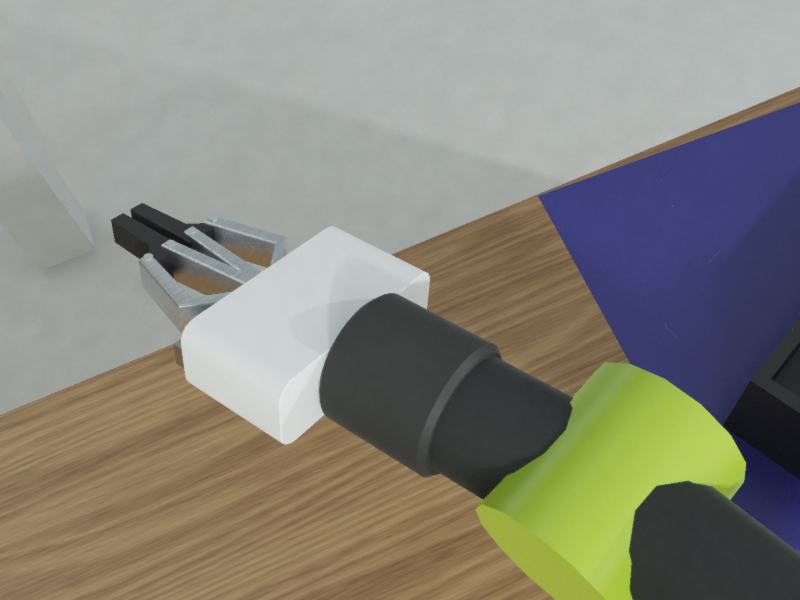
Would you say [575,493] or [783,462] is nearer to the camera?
[575,493]

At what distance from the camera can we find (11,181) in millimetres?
1590

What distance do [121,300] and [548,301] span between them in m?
1.29

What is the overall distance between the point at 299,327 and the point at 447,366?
0.07 meters

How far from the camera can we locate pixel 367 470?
605mm

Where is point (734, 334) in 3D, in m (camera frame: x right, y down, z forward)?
(0.234, 0.024, 0.627)

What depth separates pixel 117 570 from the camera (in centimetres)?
58.8

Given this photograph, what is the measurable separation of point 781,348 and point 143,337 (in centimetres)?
138.2

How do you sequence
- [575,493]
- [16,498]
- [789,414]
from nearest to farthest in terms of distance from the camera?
[575,493] < [789,414] < [16,498]

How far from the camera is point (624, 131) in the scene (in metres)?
1.85

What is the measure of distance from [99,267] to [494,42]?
3.220ft

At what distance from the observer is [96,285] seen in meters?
1.78

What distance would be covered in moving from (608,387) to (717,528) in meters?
0.07

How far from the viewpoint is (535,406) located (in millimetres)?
363

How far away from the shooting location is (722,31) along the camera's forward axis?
6.410ft

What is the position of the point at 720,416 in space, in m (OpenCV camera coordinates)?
(0.214, 0.078, 0.600)

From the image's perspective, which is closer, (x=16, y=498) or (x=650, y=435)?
(x=650, y=435)

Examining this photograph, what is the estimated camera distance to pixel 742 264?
65.3 cm

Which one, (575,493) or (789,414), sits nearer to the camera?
(575,493)

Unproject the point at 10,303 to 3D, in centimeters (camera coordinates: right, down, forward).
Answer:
(-77.5, 0.7, 178.4)

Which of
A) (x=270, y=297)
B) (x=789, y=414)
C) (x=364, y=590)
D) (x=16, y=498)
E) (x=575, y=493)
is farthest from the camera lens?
(x=16, y=498)

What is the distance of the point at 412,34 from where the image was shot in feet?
6.68

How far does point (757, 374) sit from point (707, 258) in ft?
0.48
